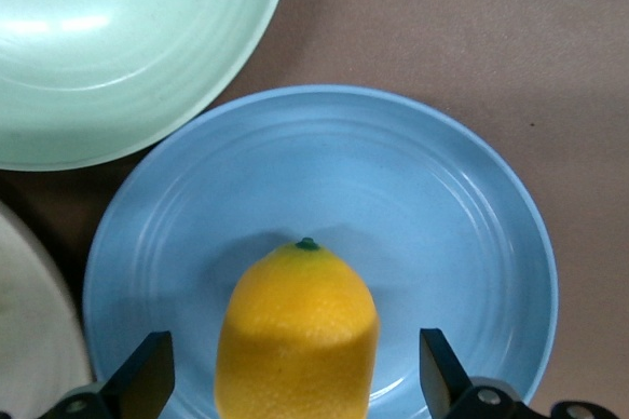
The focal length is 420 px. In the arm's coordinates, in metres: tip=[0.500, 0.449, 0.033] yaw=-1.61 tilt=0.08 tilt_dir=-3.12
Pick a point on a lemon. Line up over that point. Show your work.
Lemon: at (298, 339)
Where the gripper would land: (296, 337)
Offset right in the image ≈ 0.002 m
Offset up in the image ≈ 0.015 m
Image right, in the arm's axes = (cos(yaw), sin(yaw)) = (cos(-1.61), sin(-1.61)) = (-0.039, -0.999)
Image up, in the arm's axes = (-sin(yaw), cos(yaw)) = (0.999, -0.039)
Move = offset right * image right + offset up * image up = 0.002 * (-0.039, -0.999) + 0.015 * (0.999, -0.039) = (0.015, -0.003) m
New position = tip + move = (0.500, 0.449) + (0.015, -0.003) = (0.515, 0.446) m
Length of the move = sqrt(0.015^2 + (-0.003)^2) = 0.015 m
Lined up before moving (within 0.02 m)? 0.015 < 0.02, so yes
